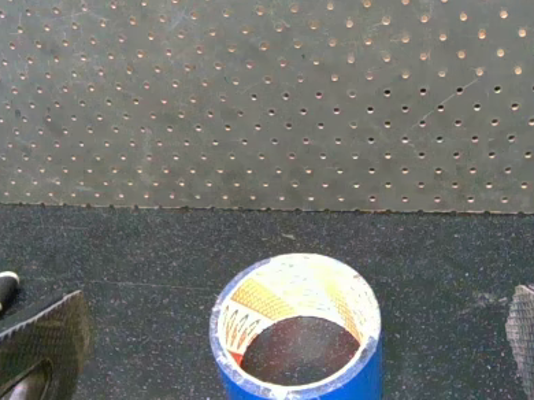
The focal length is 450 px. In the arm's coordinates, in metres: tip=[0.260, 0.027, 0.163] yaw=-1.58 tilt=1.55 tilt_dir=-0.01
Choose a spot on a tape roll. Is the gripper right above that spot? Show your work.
Tape roll: at (296, 326)
Where the gripper would land: below the picture
Gap right in the picture ≈ -0.020 m
Gap up in the picture ≈ 0.123 m
Picture right, in the arm's axes = (cos(yaw), sin(yaw)) = (cos(-1.58), sin(-1.58)) = (-0.009, -1.000)
Picture up, in the arm's axes = (-sin(yaw), cos(yaw)) = (1.000, -0.009)
Move = gap right * picture right + gap up * picture up = -0.020 * (-0.009, -1.000) + 0.123 * (1.000, -0.009) = (0.123, 0.019) m
New position = tip + move = (0.260, 0.027) + (0.123, 0.019) = (0.383, 0.046) m
Distance to move = sqrt(0.123^2 + 0.019^2) = 0.124 m
Lined up (within 0.02 m)? 0.124 >= 0.02, so no
